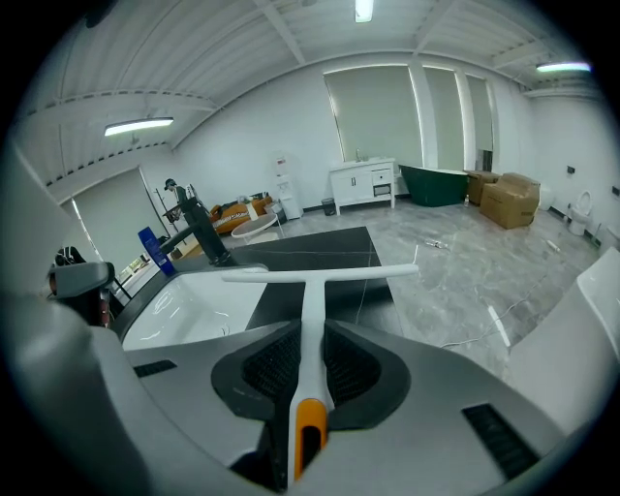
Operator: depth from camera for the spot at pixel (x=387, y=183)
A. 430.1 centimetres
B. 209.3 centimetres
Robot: B.
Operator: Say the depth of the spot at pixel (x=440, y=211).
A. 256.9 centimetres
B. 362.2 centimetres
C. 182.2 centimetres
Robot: C.
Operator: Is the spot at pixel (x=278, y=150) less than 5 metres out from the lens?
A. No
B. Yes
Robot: B.
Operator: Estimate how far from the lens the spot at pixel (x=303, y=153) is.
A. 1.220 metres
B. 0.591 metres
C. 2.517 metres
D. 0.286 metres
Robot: C.
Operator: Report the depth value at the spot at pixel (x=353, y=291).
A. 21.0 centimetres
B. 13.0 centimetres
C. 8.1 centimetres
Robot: A.
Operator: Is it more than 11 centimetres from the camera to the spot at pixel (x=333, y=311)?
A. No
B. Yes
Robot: B.
